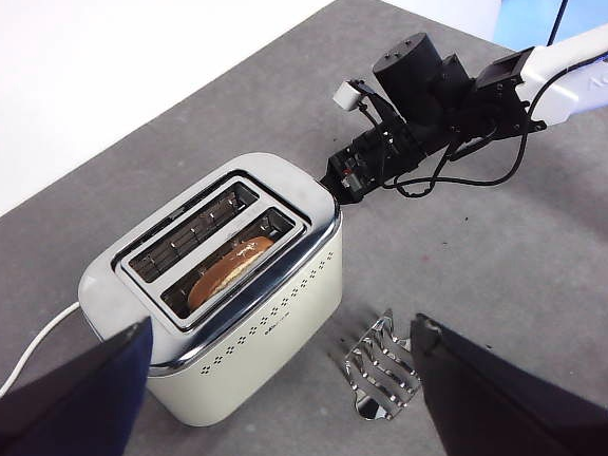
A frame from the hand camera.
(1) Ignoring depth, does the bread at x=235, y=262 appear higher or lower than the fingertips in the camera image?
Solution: higher
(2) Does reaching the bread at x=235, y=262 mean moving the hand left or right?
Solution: left
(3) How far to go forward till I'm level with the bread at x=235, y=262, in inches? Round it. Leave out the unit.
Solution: 11
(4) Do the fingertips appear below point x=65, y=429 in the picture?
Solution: no
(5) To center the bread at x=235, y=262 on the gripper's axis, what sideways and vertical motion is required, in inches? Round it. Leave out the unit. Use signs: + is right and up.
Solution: [-2, -4]
